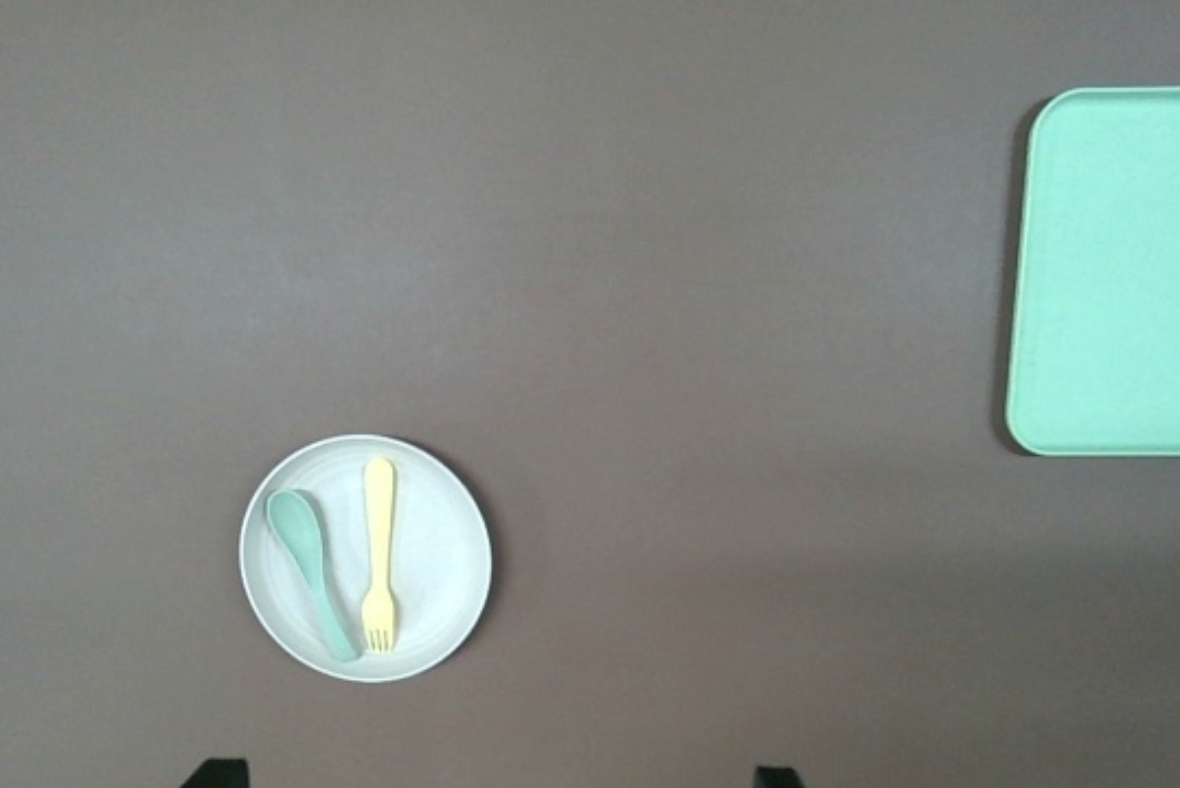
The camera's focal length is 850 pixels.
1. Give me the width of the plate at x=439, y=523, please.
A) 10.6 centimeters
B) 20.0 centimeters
B)
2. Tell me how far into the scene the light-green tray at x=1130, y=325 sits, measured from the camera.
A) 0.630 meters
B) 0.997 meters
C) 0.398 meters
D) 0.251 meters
A)
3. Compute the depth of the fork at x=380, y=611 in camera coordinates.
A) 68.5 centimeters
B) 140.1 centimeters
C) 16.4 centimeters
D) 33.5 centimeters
A)
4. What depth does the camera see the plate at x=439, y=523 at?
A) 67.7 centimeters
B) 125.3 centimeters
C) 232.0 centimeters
A)
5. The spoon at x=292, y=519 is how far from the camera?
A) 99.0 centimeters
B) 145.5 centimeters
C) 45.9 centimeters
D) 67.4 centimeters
D)
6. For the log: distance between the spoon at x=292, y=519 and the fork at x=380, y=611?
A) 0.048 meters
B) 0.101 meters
B)
